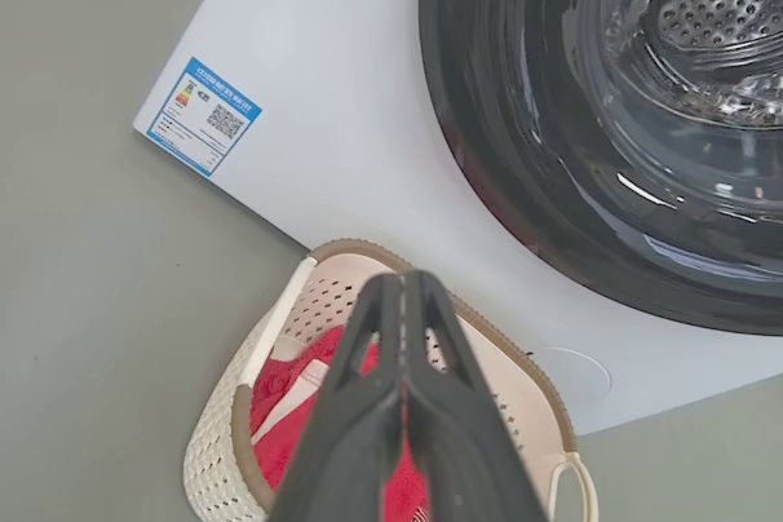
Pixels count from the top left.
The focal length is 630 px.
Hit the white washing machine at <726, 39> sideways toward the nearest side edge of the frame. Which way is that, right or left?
right
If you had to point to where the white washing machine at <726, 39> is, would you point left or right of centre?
right
